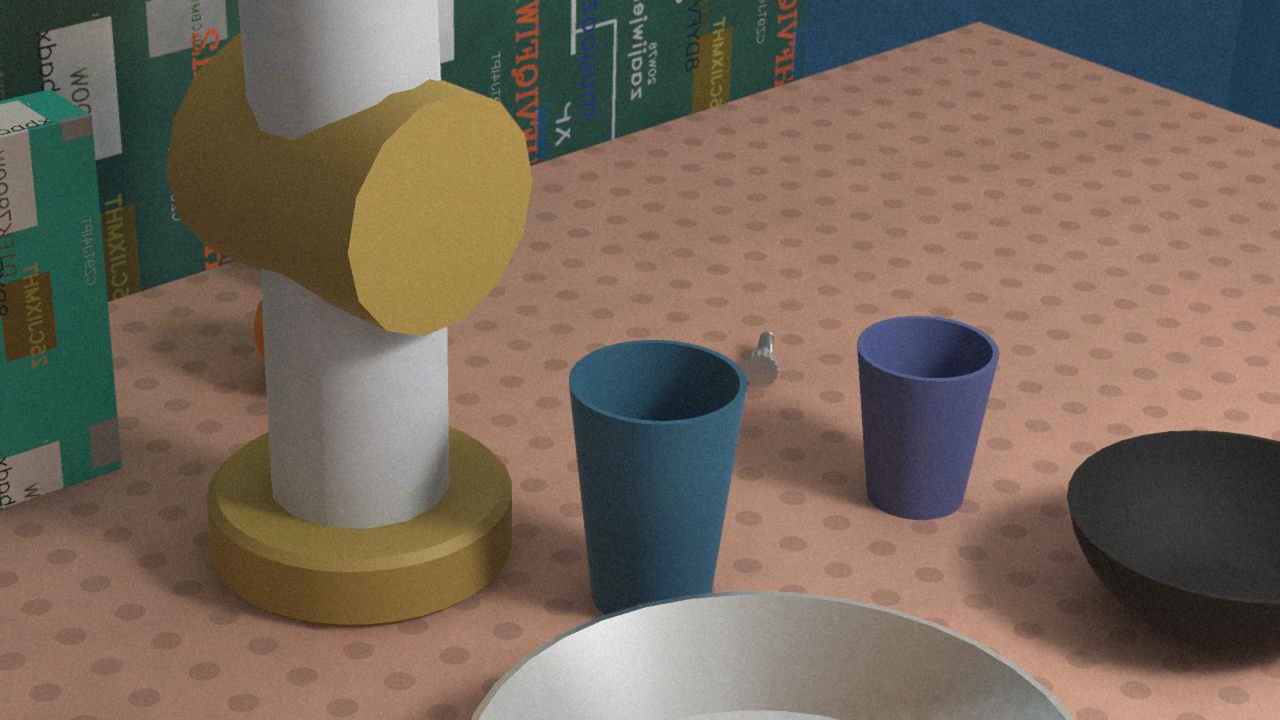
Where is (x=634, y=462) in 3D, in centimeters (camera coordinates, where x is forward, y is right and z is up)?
(102.0, -0.2, -4.3)

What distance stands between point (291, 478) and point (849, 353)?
0.358m

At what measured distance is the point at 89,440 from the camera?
1159 mm

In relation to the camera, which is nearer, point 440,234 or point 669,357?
point 440,234

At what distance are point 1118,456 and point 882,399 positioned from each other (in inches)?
4.37

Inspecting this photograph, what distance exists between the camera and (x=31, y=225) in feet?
3.588

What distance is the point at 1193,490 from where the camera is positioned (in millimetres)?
1134

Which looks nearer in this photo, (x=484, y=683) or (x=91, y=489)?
(x=484, y=683)

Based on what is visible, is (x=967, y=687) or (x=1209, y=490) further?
(x=1209, y=490)

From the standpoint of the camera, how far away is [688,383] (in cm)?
107.6

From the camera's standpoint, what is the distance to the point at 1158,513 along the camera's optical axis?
3.705 feet

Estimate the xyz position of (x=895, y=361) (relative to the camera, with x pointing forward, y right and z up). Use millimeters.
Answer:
(1168, 122, -1)

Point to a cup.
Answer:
[654, 466]

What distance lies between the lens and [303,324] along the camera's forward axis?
1027 mm

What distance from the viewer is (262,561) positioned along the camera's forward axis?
41.53 inches

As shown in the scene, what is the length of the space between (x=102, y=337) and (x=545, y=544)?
22.9 centimetres

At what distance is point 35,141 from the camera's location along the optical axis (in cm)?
107.9

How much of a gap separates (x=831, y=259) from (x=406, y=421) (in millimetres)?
420
